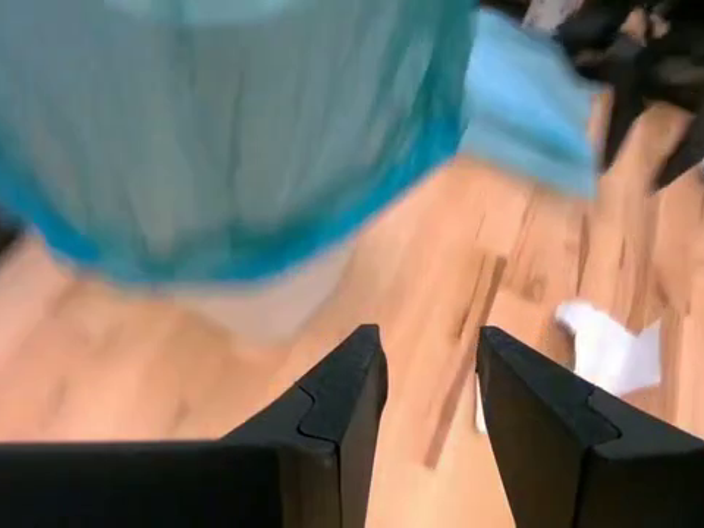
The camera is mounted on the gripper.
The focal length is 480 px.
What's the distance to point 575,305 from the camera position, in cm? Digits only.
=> 39.9
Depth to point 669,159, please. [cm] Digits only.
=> 28.0
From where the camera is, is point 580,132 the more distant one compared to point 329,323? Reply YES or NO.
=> YES.
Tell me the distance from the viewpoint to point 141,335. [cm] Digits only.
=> 35.7
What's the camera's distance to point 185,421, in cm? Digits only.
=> 33.1
